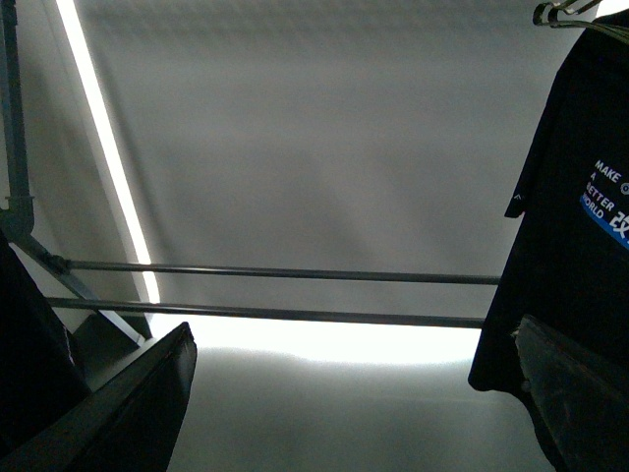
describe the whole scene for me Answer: the camera is looking at a clothes rack with two horizontal bars in front of a plain gray background. a black printed garment hangs on the right, and there's something dark along the left edge. bright light shows behind the bars and in a slanted strip on the left, and the gripper's dark fingers poke in at the bottom corners.
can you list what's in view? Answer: there's a black garment on a hanger, two horizontal metal bars, a gray pipe frame, bright strips of light, some dark material on the left and the dark gripper fingers.
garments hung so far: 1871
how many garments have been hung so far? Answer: 1871 garments
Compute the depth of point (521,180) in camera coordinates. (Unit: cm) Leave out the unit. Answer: 68.8
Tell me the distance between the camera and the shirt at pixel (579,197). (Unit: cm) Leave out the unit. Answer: 63.0
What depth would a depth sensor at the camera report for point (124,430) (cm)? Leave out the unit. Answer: 7.0
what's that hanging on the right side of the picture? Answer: it's a black piece of clothing, looks like a shirt, with white and blue printing on it.
